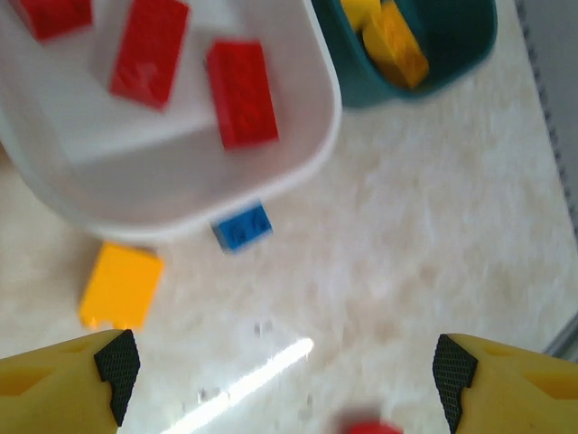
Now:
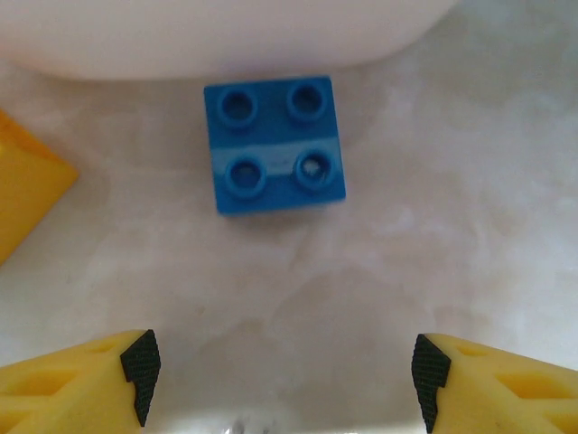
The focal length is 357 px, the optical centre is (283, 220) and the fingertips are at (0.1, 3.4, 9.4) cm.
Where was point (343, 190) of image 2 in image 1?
[270, 225]
